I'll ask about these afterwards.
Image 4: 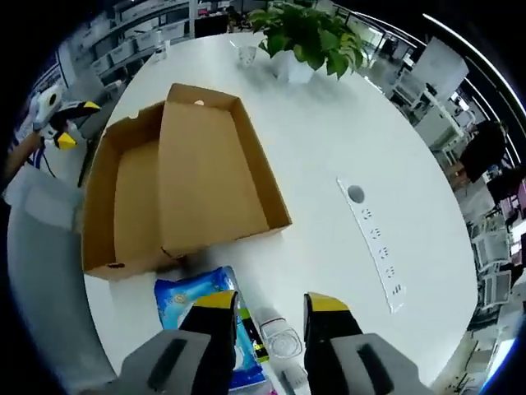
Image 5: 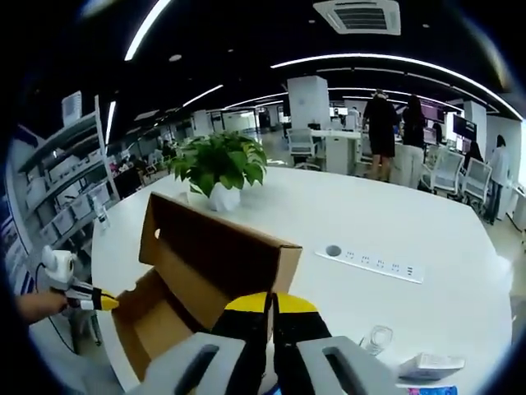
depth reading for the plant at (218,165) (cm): 55.0
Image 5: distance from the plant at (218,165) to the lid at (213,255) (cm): 42.0
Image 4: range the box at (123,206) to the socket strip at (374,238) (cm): 48.3
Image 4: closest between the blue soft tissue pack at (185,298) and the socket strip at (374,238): blue soft tissue pack
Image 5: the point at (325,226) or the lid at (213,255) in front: lid at (213,255)
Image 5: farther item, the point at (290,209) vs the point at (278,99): point at (278,99)
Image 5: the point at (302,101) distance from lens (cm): 450.0
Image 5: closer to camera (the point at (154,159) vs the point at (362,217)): point at (362,217)
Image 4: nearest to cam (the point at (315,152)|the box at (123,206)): box at (123,206)
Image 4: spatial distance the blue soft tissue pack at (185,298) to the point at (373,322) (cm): 31.1
